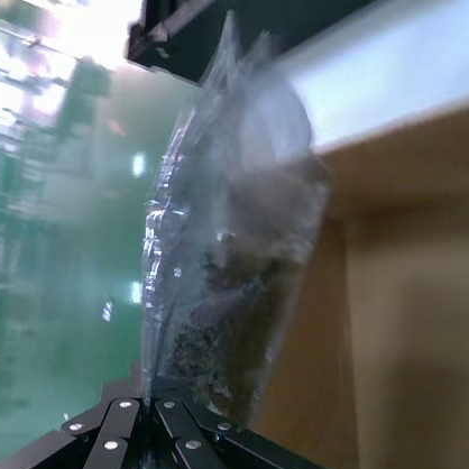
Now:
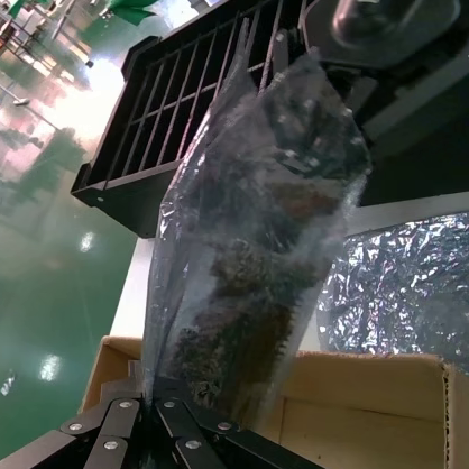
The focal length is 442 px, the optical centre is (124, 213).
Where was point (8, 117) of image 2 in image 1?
[24, 63]
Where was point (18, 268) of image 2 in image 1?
[82, 204]
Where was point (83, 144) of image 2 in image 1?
[106, 65]
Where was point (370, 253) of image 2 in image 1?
out of view
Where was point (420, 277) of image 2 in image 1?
out of view
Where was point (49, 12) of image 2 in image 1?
out of view
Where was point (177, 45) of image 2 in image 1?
out of view
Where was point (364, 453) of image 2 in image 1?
out of view
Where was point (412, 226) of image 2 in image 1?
out of view
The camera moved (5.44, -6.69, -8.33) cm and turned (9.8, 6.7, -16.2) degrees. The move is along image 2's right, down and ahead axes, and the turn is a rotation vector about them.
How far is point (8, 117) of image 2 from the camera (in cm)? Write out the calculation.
Same point in image 1: (24, 63)
Lens distortion: small
Corrected for the turn = (24, 63) rotated by (-9.8, -6.7, 16.2) degrees = (10, 111)
Parallax in y = 111 - 117 = -6 px, too small to triangulate
Depth by eye: about 556.9 cm
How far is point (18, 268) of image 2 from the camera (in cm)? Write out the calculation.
Same point in image 1: (82, 204)
Lens distortion: small
Corrected for the turn = (82, 204) rotated by (-9.8, -6.7, 16.2) degrees = (22, 261)
Parallax in y = 261 - 268 = -7 px, too small to triangulate
Depth by eye: about 322.5 cm
